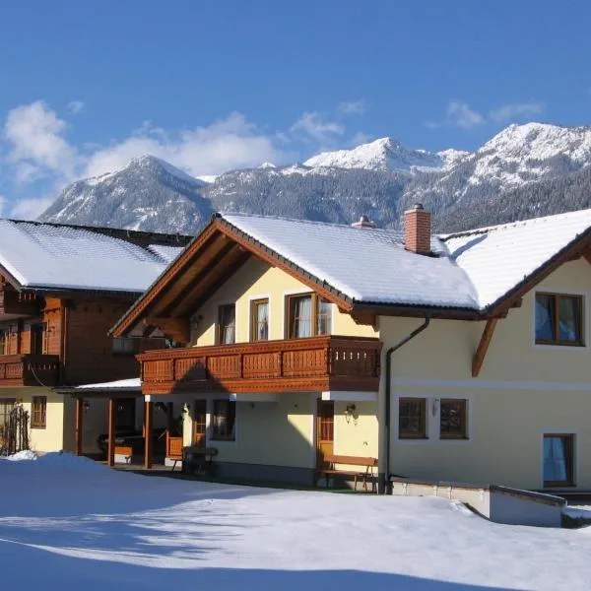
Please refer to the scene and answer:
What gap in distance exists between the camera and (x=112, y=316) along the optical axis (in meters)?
40.9

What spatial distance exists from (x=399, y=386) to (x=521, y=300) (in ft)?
12.0

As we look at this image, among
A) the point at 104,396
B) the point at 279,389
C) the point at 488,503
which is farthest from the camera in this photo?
the point at 104,396

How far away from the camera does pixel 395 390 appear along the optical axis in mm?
26031

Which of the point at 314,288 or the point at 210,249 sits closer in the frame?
the point at 314,288

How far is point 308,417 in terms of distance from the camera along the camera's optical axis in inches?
1106

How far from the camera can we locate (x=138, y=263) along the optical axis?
145ft

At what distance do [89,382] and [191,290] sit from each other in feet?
31.9

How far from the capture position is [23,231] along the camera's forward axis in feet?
148

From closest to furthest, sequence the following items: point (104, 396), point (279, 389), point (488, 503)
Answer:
point (488, 503), point (279, 389), point (104, 396)

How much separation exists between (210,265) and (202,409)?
14.8 ft

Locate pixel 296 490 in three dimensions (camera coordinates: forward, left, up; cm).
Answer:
(2575, -3, -429)

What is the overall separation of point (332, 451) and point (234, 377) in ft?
10.1

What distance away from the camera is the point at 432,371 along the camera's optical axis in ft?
87.7

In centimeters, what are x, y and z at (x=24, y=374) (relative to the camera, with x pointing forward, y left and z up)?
(3981, 925, -270)

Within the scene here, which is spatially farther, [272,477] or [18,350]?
[18,350]

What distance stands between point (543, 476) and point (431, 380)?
4.10m

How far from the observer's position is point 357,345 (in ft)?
83.1

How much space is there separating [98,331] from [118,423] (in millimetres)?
3261

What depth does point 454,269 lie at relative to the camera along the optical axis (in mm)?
28609

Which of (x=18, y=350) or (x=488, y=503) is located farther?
(x=18, y=350)

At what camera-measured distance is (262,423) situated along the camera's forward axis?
29844 mm

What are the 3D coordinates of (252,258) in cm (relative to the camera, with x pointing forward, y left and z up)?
(3055, 112, 97)
